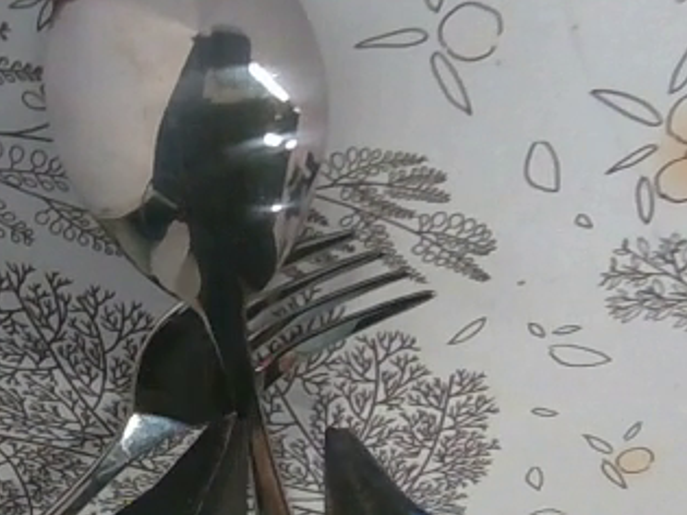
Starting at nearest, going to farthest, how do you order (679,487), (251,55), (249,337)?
1. (251,55)
2. (249,337)
3. (679,487)

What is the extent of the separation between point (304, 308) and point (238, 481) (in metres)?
0.030

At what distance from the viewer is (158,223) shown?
0.398 ft

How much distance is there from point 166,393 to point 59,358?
0.064ft

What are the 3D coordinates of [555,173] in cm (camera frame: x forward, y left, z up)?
(13.1, -3.1, 1.2)

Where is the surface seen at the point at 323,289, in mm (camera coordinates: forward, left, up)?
(139, 3, -5)

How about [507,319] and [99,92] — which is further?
[507,319]

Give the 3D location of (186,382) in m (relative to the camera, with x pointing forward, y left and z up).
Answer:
(0.145, 0.027, -0.022)

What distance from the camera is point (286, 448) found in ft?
0.526

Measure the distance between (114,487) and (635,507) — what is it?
10.7cm

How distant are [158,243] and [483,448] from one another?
0.077 metres

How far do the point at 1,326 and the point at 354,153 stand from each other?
6.6cm

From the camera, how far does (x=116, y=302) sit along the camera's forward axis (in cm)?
13.9

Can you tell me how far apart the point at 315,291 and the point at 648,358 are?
61mm

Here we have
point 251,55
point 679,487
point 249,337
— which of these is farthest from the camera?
point 679,487

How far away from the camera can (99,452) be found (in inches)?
6.23

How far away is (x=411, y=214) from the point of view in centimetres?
13.3

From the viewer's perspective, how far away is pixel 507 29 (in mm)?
118

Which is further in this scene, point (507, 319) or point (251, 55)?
point (507, 319)

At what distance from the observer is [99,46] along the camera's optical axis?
4.34 inches

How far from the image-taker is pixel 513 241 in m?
0.137

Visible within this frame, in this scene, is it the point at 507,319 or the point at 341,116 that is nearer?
the point at 341,116

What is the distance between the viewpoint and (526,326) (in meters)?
0.147
